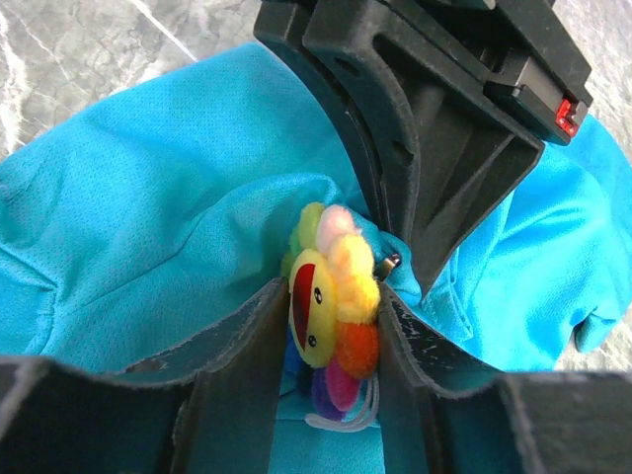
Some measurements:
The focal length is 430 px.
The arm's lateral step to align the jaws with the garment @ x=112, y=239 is 0.068 m left.
